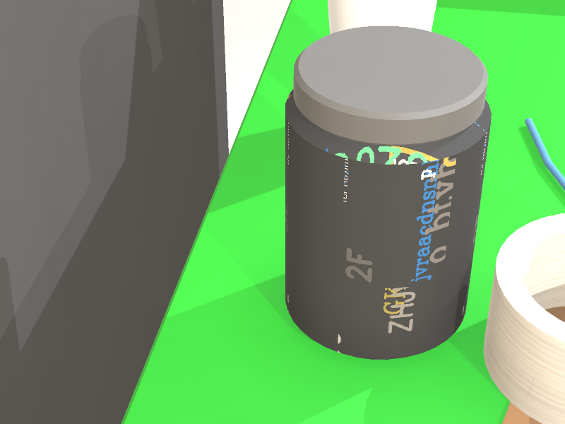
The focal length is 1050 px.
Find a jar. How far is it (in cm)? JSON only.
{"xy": [383, 189], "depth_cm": 41.4}
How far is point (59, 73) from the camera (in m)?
0.66
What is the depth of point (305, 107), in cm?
42.0
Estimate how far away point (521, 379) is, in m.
0.44
